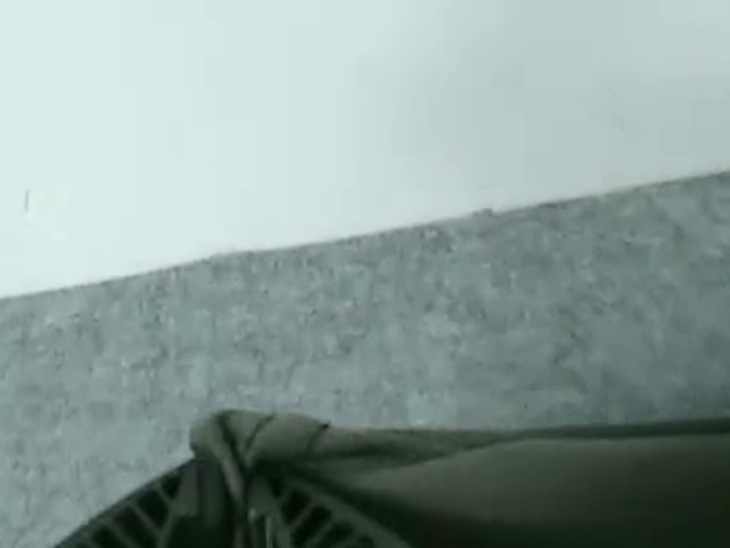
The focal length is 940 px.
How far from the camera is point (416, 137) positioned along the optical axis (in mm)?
367

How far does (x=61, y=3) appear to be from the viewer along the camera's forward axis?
30.7 cm

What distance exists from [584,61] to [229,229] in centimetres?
15.1

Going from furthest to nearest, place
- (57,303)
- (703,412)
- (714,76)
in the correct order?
(57,303)
(714,76)
(703,412)

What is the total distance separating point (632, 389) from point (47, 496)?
21.3 cm

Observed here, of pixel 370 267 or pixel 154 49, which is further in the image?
pixel 370 267

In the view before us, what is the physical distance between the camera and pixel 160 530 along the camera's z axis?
0.11 metres

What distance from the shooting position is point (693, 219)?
1.221 ft

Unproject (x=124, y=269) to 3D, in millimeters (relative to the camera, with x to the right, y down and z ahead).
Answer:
(-103, -2, 402)

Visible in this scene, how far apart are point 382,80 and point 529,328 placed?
0.343ft

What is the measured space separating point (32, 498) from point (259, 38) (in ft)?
0.61

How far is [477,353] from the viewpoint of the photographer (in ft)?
1.15

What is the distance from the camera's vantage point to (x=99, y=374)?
0.37 m

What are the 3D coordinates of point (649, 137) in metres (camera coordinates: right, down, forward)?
(0.107, -0.051, 0.374)

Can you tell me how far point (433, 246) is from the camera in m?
0.38

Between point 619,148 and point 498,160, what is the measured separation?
46 mm

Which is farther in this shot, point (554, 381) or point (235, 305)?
point (235, 305)

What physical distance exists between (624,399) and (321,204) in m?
0.14

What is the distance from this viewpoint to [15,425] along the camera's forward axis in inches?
14.21

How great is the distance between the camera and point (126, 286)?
0.40 metres

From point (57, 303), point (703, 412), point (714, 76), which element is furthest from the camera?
point (57, 303)

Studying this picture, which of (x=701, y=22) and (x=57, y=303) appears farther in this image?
(x=57, y=303)

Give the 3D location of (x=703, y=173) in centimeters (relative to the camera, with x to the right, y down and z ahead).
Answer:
(13.1, -3.9, 38.6)
